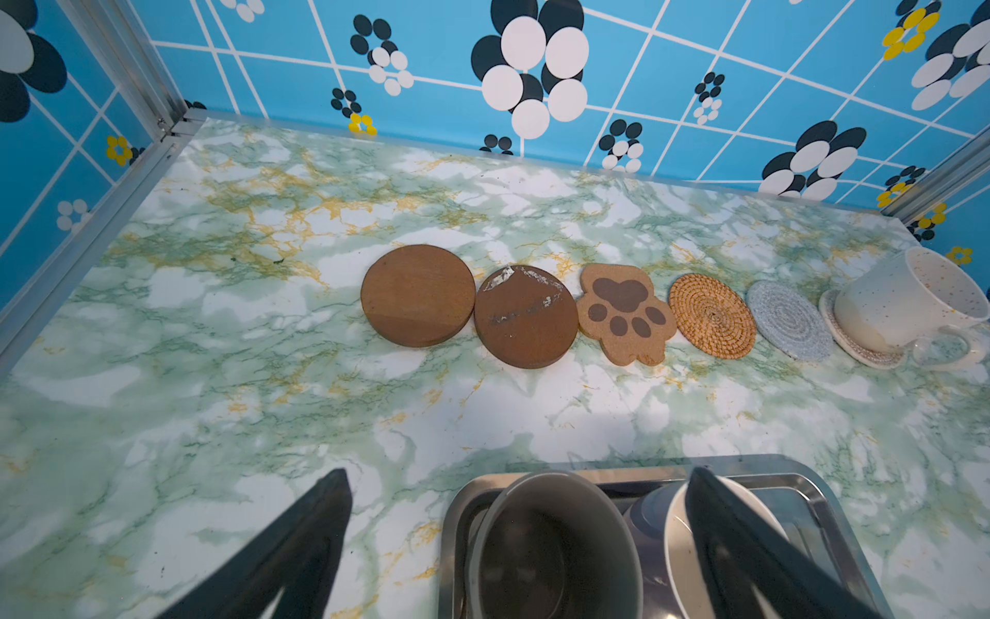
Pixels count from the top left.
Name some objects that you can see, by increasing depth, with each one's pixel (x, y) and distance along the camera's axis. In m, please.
1. gray cup: [553, 544]; 0.255 m
2. silver metal tray: [812, 518]; 0.309 m
3. brown round coaster: [414, 295]; 0.341 m
4. brown round coaster: [525, 316]; 0.352 m
5. paw shaped coaster: [619, 308]; 0.387 m
6. brown round coaster: [709, 314]; 0.409 m
7. beige round coaster: [875, 359]; 0.417 m
8. gray woven coaster: [785, 318]; 0.427 m

